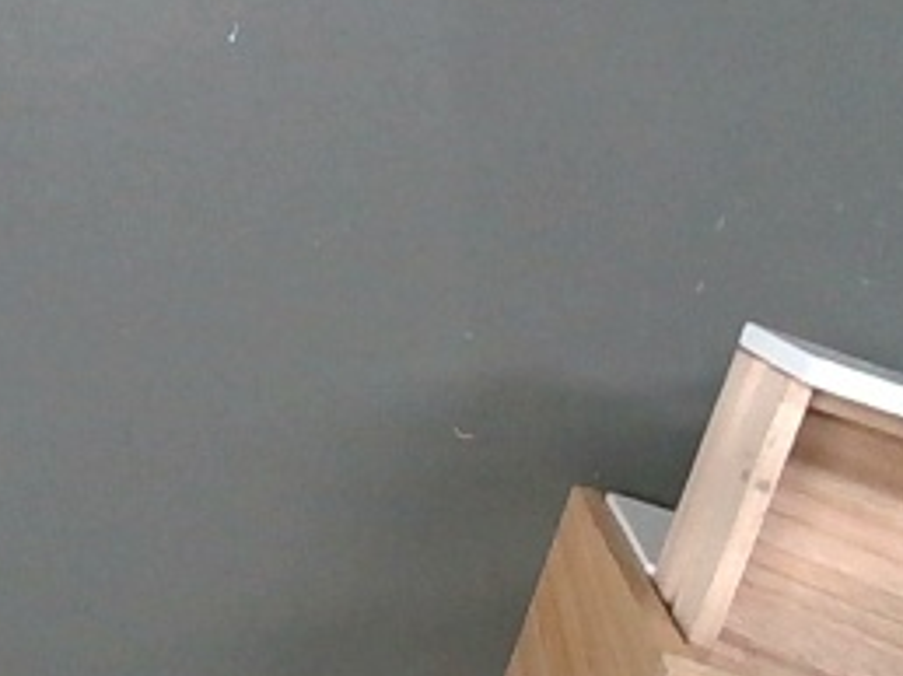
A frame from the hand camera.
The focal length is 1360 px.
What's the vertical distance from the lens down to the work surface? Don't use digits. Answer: twenty-four inches
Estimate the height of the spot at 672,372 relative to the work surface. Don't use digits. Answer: zero inches
